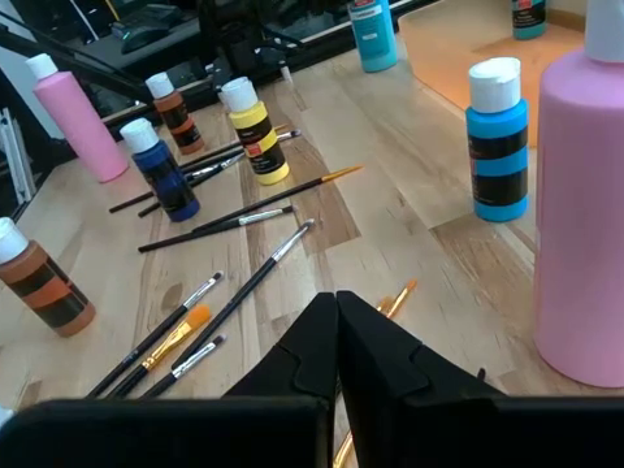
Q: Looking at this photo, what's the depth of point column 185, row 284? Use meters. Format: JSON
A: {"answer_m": 0.337}
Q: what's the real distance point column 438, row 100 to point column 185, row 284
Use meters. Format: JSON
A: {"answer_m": 0.316}
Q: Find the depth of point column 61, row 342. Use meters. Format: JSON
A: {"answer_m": 0.326}
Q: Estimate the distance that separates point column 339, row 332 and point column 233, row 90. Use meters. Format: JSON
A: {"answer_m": 0.316}
